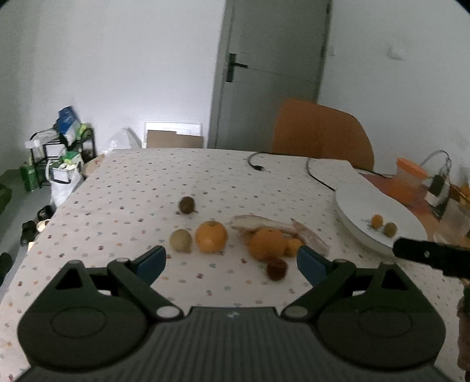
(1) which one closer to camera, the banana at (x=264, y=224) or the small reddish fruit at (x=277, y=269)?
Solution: The closer one is the small reddish fruit.
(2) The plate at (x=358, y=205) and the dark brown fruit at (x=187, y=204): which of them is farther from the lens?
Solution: The plate is the farther one.
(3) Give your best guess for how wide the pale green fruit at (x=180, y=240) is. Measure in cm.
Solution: Just about 3 centimetres.
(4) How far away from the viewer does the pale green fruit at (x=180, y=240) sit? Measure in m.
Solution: Around 0.24 metres.
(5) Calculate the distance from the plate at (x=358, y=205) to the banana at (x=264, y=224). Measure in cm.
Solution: Approximately 23 centimetres.
